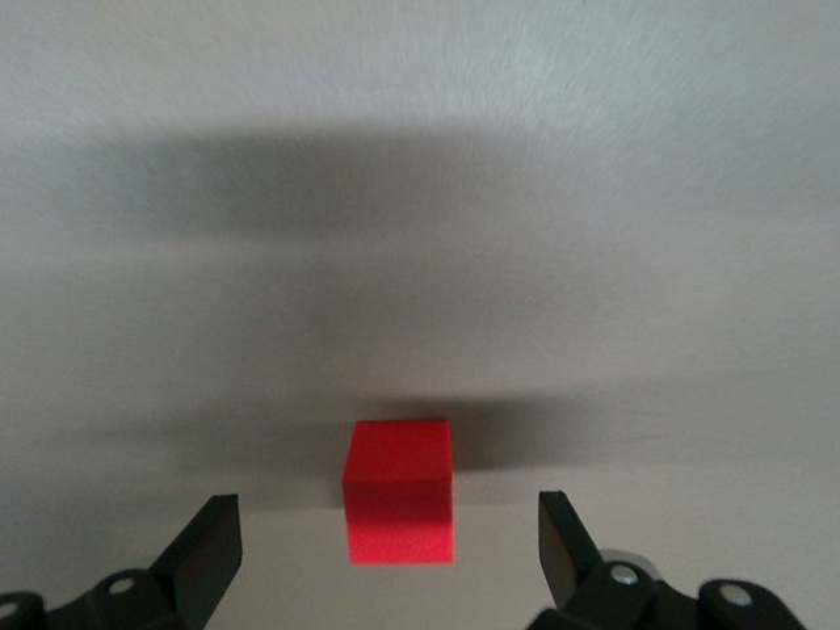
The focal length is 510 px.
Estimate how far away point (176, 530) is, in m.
0.202
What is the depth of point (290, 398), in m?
0.182
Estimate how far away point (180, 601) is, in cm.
11.3
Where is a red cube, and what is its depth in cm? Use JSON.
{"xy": [400, 490], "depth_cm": 15.6}
